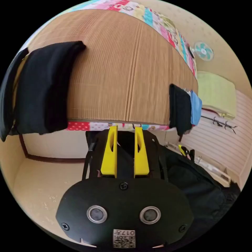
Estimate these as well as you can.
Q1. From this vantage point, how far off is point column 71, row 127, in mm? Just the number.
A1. 239

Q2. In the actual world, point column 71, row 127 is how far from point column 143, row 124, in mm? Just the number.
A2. 317

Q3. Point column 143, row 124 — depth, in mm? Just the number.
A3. 348

